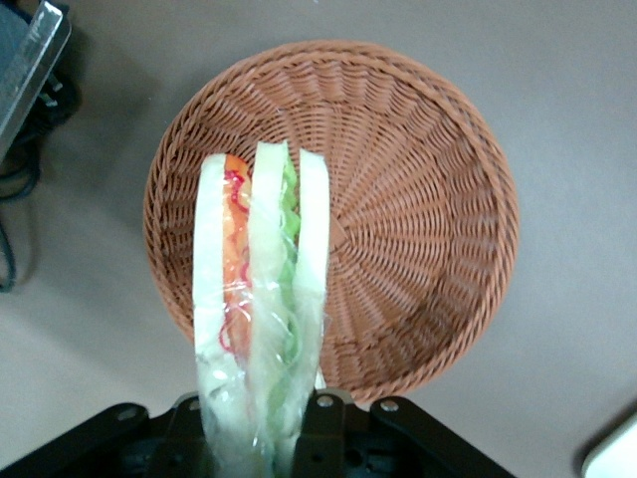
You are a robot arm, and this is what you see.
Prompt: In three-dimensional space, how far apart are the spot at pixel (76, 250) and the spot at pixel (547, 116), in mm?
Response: 452 millimetres

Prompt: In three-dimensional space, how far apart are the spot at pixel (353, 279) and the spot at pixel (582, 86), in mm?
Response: 244 millimetres

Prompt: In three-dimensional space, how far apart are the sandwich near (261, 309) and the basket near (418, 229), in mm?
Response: 232 millimetres

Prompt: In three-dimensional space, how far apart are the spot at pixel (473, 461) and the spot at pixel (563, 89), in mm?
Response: 325 millimetres

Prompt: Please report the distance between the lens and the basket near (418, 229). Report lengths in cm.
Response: Roughly 33.1 centimetres from the viewpoint.

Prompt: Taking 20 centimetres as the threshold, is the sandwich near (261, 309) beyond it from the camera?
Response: No

